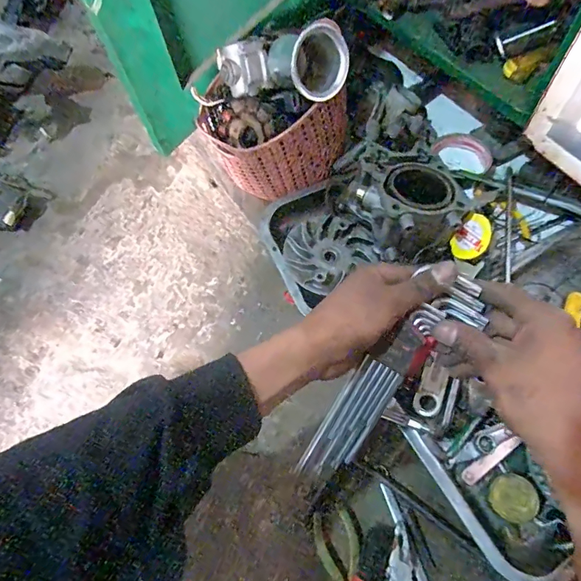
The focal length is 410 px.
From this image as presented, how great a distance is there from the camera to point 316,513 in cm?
51.0

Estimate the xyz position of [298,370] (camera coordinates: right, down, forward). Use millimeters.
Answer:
(5, 55, 286)

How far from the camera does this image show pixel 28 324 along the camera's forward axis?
26.19 inches

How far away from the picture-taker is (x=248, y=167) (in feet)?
1.61

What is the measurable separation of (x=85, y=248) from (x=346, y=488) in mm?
568

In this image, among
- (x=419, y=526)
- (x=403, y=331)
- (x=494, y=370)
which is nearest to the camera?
(x=494, y=370)

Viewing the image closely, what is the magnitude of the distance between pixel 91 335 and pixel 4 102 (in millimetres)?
537

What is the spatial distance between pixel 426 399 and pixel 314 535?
0.23 meters

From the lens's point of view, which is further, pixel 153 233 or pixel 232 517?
pixel 153 233

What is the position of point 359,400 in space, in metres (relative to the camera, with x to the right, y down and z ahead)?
(0.057, 0.092, 0.345)

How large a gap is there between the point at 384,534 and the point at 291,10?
0.70 meters

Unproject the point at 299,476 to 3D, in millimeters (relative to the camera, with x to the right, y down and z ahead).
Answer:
(12, 239, 533)

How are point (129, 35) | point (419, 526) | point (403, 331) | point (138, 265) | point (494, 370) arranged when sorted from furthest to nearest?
point (138, 265)
point (419, 526)
point (129, 35)
point (403, 331)
point (494, 370)

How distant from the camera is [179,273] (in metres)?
0.68

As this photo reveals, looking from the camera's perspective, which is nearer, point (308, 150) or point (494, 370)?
point (494, 370)

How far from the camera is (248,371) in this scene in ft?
0.92

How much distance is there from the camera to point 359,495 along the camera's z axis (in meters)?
0.52

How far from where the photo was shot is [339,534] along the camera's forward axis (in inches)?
19.31

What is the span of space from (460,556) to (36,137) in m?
1.01

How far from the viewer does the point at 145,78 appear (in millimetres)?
448

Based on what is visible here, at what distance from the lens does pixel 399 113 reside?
1.741ft

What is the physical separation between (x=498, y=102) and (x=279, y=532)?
604mm

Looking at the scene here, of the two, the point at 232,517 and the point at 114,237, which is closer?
the point at 232,517
